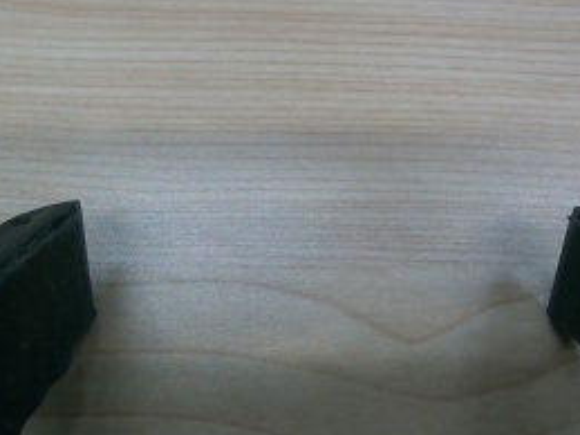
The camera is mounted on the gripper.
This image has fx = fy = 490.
Q1. how far is the surface at x=538, y=209 from the surface at x=45, y=21 in real life
Roughly is fine.
A1. 136 mm.

Q2. Is the surface at x=45, y=21 out past 60 mm from the camera?
A2. Yep.

Q3. How far away does the surface at x=525, y=144 sit from the point where this was shot? Roughly is fine.
A3. 124 mm.

Q4. How far away does the surface at x=160, y=102 sit from the point where this was shot? Roughly is fine.
A4. 121 mm.

Q5. The surface at x=538, y=209 and the surface at x=525, y=413: which one is nearer to the camera?
A5. The surface at x=525, y=413.

Q6. Next, the distance between the surface at x=509, y=341 and the surface at x=525, y=413. Roughly is fine.
A6. 15 mm.

Q7. i need the depth for the surface at x=509, y=341
Roughly is fine.
A7. 105 mm.

Q8. The surface at x=186, y=283 — depth? Roughly is fine.
A8. 105 mm.

